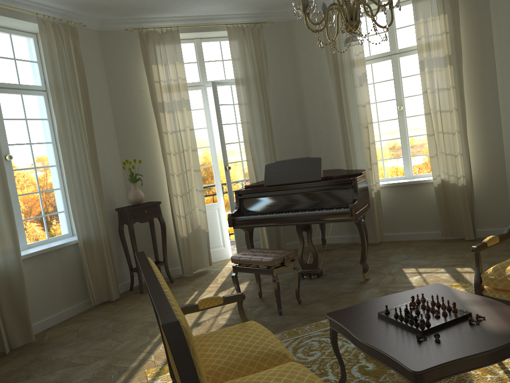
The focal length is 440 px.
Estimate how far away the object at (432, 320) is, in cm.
254.5
